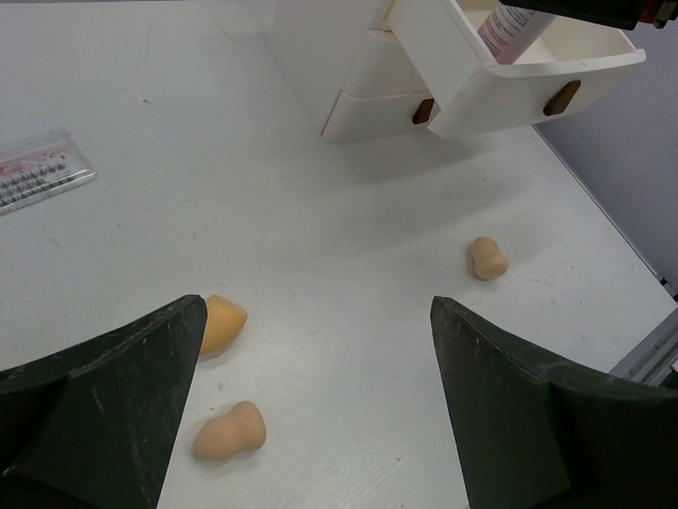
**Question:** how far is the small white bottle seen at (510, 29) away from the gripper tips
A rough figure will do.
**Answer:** 32 centimetres

